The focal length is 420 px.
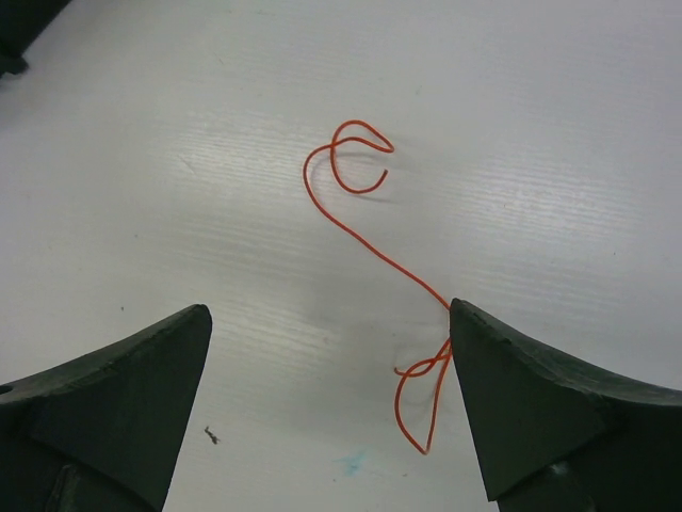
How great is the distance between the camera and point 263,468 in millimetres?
246

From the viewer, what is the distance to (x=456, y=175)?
221 millimetres

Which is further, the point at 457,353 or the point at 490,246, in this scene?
the point at 490,246

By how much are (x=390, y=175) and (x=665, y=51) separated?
5.76 inches

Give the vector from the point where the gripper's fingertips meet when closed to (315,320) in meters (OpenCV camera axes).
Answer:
(-0.010, 0.015, 0.087)

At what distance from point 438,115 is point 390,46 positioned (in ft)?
0.147

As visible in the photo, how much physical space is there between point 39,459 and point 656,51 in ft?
0.919

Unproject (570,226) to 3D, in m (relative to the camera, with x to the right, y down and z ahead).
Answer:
(0.117, -0.017, 0.215)

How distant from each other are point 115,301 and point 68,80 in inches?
5.26

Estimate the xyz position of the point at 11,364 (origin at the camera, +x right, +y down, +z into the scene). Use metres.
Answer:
(-0.210, 0.067, 0.264)

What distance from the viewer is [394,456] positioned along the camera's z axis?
235 millimetres

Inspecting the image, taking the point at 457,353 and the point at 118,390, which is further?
the point at 457,353

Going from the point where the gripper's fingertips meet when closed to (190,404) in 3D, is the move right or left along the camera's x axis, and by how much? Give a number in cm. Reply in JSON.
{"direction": "left", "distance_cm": 4.2}

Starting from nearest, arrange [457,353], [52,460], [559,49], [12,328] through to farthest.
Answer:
[52,460] < [457,353] < [559,49] < [12,328]

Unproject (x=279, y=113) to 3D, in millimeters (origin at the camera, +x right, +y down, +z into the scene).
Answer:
(-35, -80, 232)

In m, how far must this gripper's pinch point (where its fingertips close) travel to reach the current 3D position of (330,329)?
0.088

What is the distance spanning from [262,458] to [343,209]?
0.499ft

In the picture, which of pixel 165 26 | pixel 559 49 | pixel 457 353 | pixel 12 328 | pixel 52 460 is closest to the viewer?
pixel 52 460

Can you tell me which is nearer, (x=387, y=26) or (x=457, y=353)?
(x=457, y=353)

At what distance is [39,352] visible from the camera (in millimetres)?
260

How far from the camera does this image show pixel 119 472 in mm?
90

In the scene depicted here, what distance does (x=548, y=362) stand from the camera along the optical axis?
3.54 inches

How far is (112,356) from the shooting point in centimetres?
9.5

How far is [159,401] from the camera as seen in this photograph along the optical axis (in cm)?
10.8

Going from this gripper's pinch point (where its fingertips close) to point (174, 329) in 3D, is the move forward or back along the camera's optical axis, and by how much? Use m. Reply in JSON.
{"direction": "back", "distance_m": 0.031}

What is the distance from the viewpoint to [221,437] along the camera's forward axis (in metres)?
0.248

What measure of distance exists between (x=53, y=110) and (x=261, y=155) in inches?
5.20
